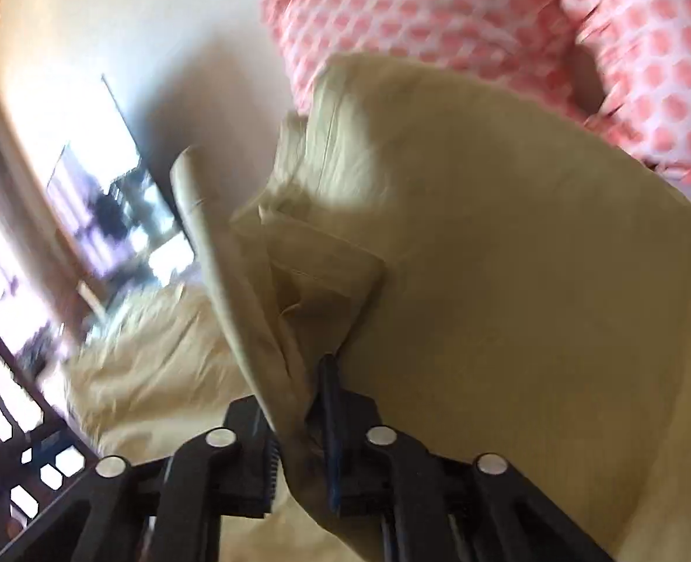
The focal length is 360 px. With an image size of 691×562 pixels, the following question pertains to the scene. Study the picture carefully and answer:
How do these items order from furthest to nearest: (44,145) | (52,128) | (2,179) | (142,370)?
1. (2,179)
2. (44,145)
3. (52,128)
4. (142,370)

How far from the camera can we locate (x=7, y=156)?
1.943 meters

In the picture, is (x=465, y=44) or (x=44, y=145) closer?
(x=465, y=44)

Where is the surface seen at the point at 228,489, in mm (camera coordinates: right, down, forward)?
(-23, 44, 64)

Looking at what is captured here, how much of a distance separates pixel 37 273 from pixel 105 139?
2.495 metres

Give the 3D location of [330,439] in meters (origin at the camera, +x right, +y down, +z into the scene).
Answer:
(-0.003, 0.037, 0.079)

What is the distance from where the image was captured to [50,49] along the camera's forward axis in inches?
36.13

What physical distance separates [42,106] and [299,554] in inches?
86.86

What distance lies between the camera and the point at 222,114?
0.785 meters

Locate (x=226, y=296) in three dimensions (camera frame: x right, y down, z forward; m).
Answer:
(-0.032, 0.004, 0.092)

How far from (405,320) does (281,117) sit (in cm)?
71.3

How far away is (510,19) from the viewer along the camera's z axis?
334 millimetres

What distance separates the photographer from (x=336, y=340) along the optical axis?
12.3cm

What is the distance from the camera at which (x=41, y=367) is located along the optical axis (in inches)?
103.22

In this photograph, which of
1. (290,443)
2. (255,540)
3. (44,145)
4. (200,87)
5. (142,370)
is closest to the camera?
(290,443)

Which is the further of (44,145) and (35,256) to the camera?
(35,256)

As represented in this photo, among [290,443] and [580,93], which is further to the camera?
[580,93]

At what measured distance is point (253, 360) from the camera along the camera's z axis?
9.0 centimetres

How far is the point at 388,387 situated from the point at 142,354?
0.303 meters

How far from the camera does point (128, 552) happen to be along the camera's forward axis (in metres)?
0.045

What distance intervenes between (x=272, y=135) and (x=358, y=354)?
74.6cm

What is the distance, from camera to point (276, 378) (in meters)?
0.092

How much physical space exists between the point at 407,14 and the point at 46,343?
154.15 inches
